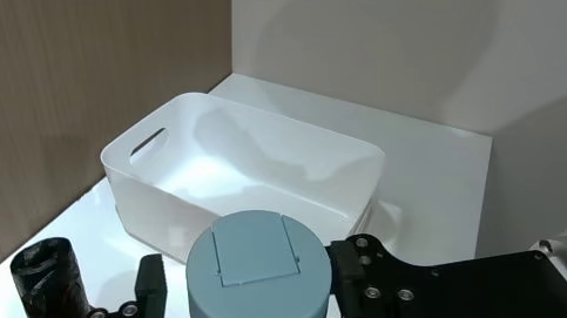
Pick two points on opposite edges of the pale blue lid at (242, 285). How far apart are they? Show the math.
True size ~ 5.0 cm
Endpoints: (187, 285), (330, 285)
Size in pixels = 330 - 187 = 143 px
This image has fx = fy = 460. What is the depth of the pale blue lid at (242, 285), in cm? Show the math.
Depth = focal length * true size / size in pixels = 460 * 5.0 / 143 = 16.1 cm
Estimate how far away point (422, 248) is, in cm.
56.7
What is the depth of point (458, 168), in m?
0.693
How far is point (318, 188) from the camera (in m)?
0.629
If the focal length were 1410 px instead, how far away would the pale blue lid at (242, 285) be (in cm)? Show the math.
Depth = focal length * true size / size in pixels = 1410 * 5.0 / 143 = 49.3 cm
